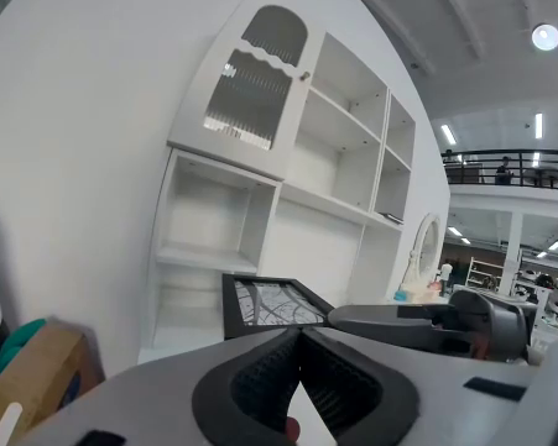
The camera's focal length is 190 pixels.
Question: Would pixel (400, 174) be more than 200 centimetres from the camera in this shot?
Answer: no

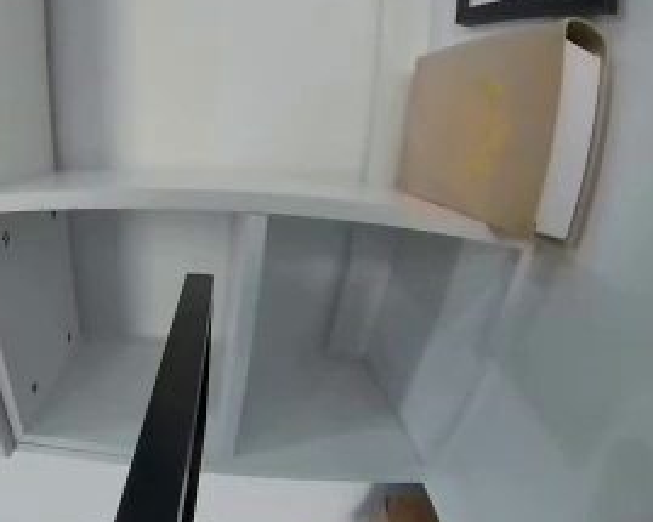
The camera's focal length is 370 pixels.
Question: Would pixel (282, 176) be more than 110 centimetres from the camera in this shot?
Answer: no

